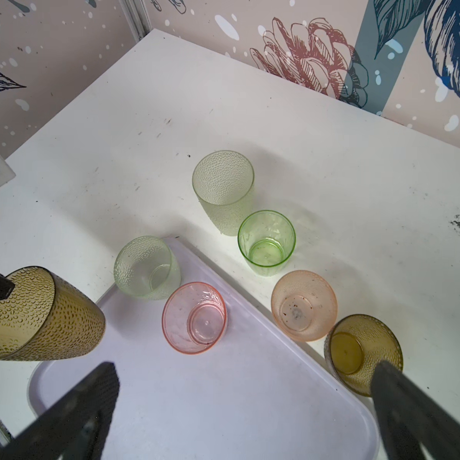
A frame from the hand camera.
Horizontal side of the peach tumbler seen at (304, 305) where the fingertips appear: left
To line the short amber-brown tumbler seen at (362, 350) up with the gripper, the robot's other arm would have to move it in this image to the left.
